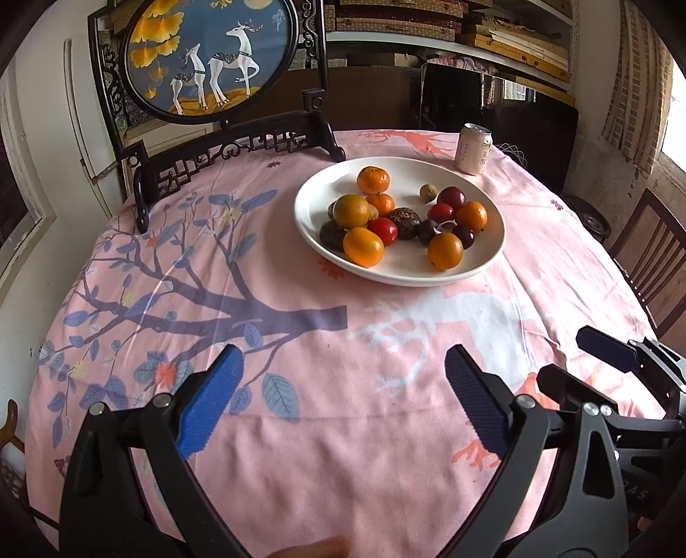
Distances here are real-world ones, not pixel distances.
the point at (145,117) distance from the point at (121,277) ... 1.234m
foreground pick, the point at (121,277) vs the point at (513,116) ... the point at (121,277)
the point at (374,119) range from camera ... 1.004m
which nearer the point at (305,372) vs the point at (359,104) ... the point at (305,372)
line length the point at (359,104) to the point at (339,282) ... 1.014m
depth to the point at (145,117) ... 0.885m
